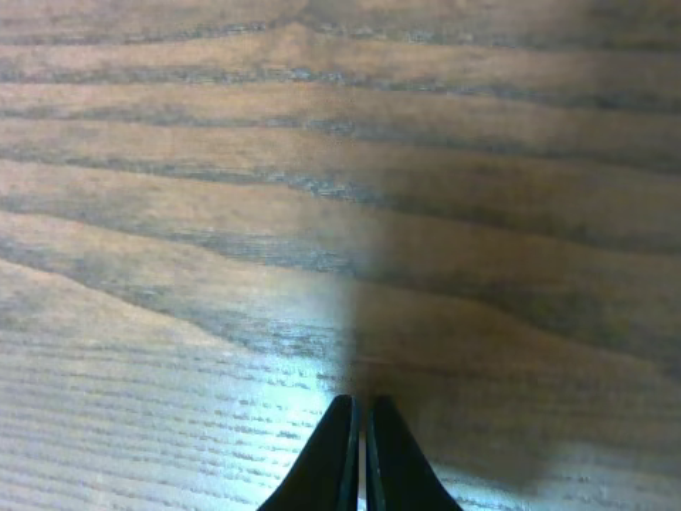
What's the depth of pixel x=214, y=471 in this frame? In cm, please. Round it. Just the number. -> 11
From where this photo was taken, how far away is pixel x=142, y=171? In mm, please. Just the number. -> 108
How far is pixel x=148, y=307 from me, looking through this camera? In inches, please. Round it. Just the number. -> 4
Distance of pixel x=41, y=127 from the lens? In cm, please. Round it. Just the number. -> 12
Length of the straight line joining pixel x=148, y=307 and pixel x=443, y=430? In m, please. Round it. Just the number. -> 0.07
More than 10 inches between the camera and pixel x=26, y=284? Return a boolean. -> false
